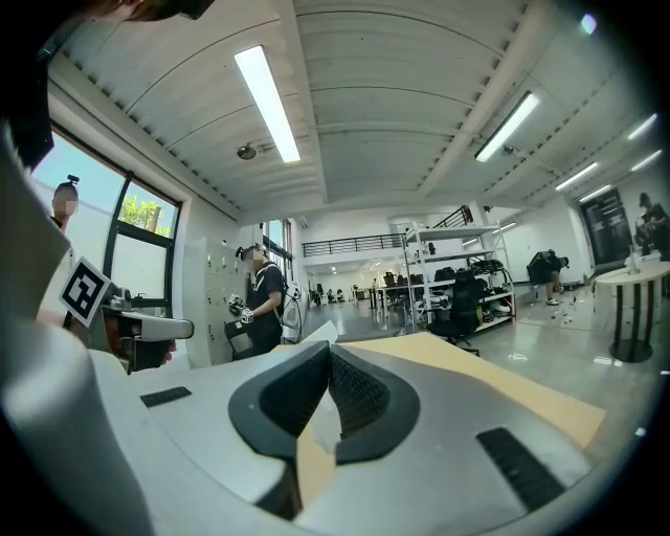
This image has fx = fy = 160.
Prompt: What's the depth to the spot at (351, 133) (cm)? Use a full sentence.
Response: The estimated depth of the spot at (351, 133) from the camera is 150cm.

Prompt: What is the distance between the camera and the spot at (263, 153) (cm)? Use a full sentence.
Response: Seen from the camera, the spot at (263, 153) lies at a depth of 163cm.

Prompt: The spot at (441, 238) or the spot at (383, 237): which one is farther away from the camera? Use a full sentence.
Response: Of the spot at (441, 238) and the spot at (383, 237), the more remote from the camera is the spot at (383, 237).

Prompt: i need the depth for the spot at (230, 284)
Report lengths in cm. Use a full sentence.
Response: From the lens, the spot at (230, 284) is about 202cm away.

Prompt: please estimate depth for the spot at (210, 157)
Report lengths in cm. Use a full sentence.
Response: The distance from the camera to the spot at (210, 157) comes out to 146cm.

Prompt: How far is the spot at (280, 200) from where the picture was taken (cm)? Use a full sentence.
Response: In camera coordinates, the spot at (280, 200) has a depth of 274cm.

Prompt: What's the straight distance from the spot at (210, 157) over to the spot at (280, 200) (cm)? Use a full sentence.
Response: The spot at (210, 157) and the spot at (280, 200) are 140cm apart.

Prompt: What is the true 3D distance from the spot at (383, 237) to the spot at (263, 153) (cm)? Use a full sentence.
Response: Measured in 3D, the distance from the spot at (383, 237) to the spot at (263, 153) is 402cm.

